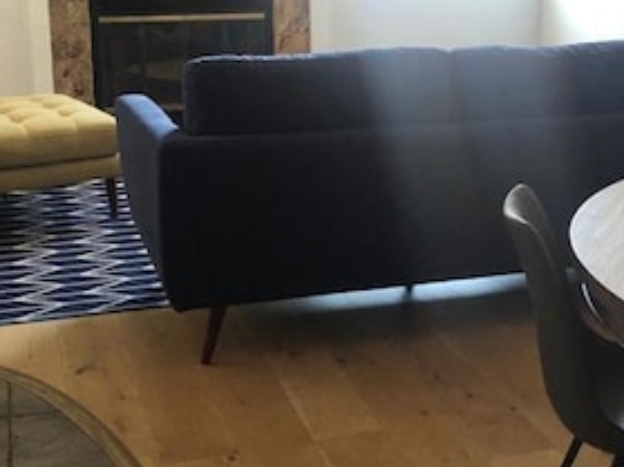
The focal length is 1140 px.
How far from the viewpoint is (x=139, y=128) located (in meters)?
3.41

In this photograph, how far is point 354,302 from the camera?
12.5 feet

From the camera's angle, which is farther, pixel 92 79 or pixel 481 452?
pixel 92 79

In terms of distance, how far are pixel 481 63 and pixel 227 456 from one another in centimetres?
132

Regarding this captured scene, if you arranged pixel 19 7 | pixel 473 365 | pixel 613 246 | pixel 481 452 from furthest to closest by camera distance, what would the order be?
pixel 19 7 → pixel 473 365 → pixel 481 452 → pixel 613 246

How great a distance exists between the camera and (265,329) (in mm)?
3598

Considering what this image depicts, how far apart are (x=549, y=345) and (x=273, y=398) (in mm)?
1389

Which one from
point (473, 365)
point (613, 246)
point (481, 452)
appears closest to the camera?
point (613, 246)

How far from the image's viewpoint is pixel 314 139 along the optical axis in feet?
10.4

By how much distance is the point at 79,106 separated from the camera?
5106 mm

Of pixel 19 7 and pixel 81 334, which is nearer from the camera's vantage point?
pixel 81 334

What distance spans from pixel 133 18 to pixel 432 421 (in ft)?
14.1

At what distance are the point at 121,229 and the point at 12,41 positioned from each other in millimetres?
2293

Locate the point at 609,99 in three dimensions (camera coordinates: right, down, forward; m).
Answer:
(0.90, -0.40, 3.38)

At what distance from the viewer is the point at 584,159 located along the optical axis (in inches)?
134

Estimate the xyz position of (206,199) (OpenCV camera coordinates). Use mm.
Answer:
(-284, -94, 3158)

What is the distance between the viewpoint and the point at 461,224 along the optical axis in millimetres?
3375

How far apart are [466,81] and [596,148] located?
46cm

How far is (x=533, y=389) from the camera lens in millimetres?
3107

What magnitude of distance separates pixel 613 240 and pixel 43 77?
5229 mm

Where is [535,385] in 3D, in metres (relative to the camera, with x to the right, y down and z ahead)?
(0.61, 0.42, 3.14)

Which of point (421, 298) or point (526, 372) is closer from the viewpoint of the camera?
point (526, 372)

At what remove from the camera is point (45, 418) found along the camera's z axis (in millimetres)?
3037
